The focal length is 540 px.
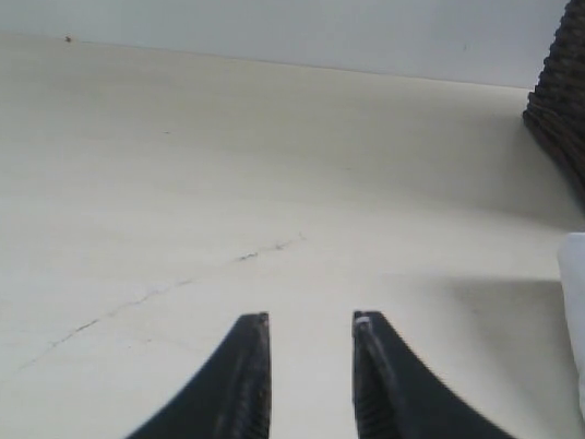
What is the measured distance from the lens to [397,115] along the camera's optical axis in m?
0.576

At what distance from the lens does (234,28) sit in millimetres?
622

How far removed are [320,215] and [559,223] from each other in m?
0.203

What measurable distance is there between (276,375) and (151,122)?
0.294m

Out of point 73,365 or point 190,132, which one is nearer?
point 73,365

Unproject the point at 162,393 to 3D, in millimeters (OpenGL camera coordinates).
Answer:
(-69, -92, -289)

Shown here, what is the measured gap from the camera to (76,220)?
0.388 metres

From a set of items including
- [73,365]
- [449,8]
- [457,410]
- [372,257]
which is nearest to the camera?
[457,410]

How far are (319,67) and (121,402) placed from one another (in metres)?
0.478

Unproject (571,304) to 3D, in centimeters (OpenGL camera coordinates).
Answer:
(17.4, -5.3, -33.5)

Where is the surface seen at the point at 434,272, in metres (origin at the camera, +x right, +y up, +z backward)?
(0.102, -0.038, -0.385)

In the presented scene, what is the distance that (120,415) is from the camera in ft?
0.911

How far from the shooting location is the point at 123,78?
57.0cm

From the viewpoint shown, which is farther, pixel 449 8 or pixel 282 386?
pixel 449 8

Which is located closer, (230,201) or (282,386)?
(282,386)

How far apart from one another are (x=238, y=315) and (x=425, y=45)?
44.8 centimetres

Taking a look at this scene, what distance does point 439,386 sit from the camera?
3.37 inches

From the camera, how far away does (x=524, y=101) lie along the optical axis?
2.097ft

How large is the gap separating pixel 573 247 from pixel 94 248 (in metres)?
0.316

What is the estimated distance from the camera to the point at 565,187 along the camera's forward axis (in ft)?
1.623

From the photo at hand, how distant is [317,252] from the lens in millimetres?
387

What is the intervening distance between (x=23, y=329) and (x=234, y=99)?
0.323 meters

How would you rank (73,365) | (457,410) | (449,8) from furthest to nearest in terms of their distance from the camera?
(449,8) > (73,365) > (457,410)
